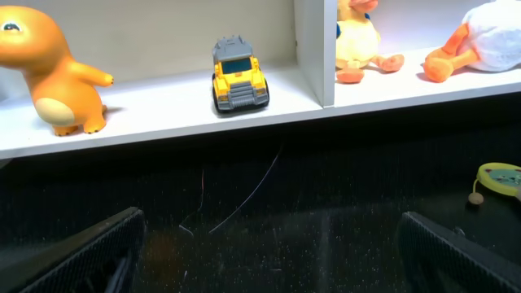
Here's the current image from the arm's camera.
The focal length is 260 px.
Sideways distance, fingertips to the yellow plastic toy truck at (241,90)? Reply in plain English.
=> Approximately 1.1 inches left.
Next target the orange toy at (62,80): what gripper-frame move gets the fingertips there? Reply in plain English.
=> It's 8.7 inches left, 0.5 inches up and 7.9 inches forward.
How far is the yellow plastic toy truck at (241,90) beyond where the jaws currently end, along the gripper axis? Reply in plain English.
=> Estimated 8.2 inches.
